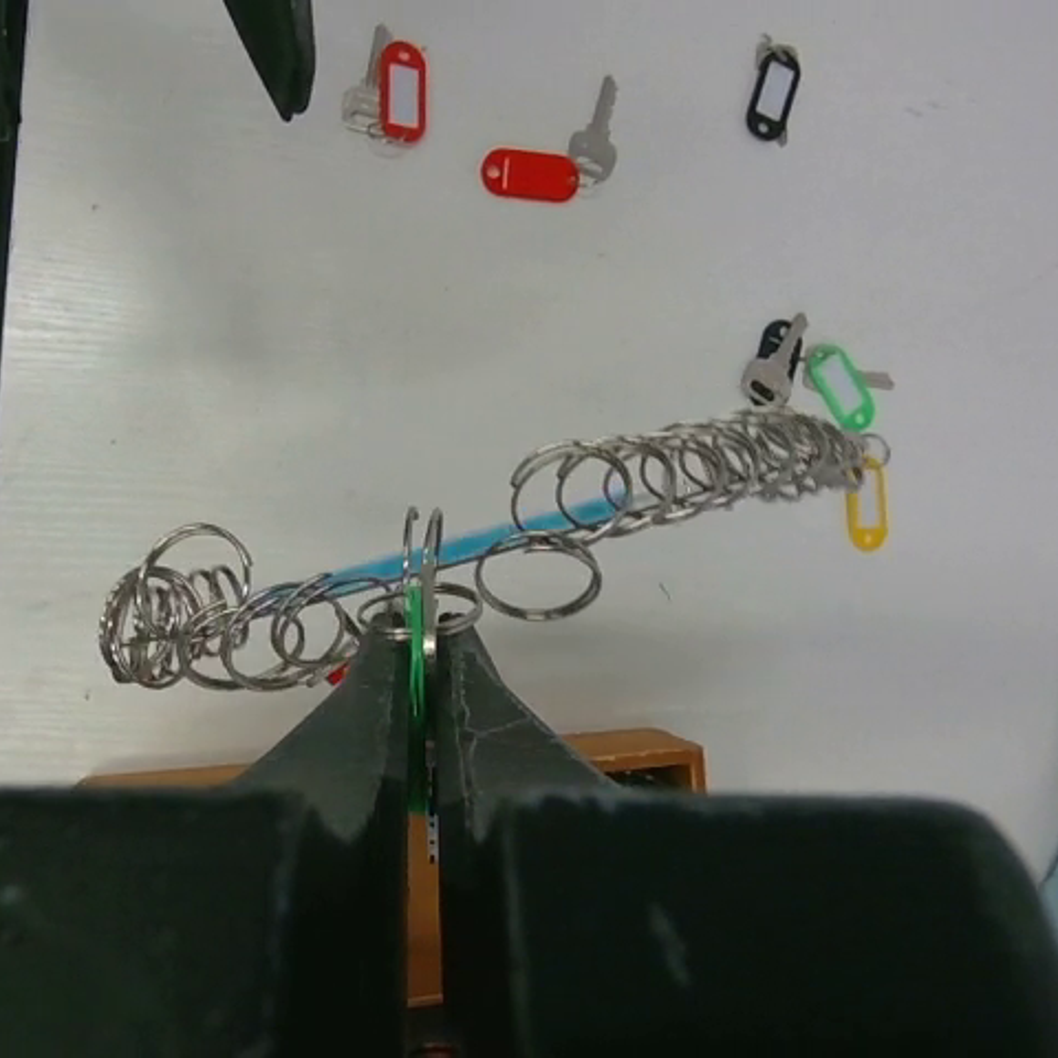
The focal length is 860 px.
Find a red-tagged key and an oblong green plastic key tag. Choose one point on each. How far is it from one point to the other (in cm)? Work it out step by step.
Red-tagged key: pixel (514, 175), depth ≈ 40.8 cm
Oblong green plastic key tag: pixel (838, 380), depth ≈ 44.1 cm
Difference in the image plane ≈ 19.3 cm
Depth difference = 44.1 - 40.8 = 3.3 cm
Distance = √(difference in the image plane² + depth difference²) = √(19.3² + 3.3²) = 19.6 cm
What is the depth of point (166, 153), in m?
0.380
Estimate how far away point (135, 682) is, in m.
0.366
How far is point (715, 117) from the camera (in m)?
0.435
